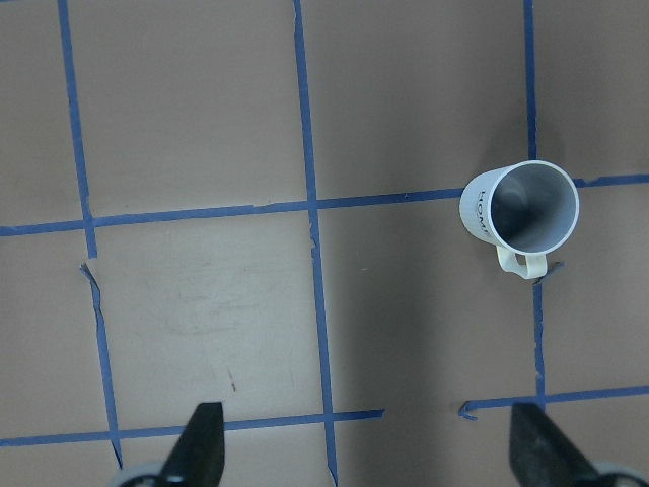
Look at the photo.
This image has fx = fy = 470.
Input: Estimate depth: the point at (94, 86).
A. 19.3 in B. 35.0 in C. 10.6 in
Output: A.
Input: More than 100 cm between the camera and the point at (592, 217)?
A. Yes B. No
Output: B.
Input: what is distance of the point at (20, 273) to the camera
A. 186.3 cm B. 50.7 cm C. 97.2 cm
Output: B.
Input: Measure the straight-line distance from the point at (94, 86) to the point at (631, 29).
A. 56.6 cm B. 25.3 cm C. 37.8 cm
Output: A.
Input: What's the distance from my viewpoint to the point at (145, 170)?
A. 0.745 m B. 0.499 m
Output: B.
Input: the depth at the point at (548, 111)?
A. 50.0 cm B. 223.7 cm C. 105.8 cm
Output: A.
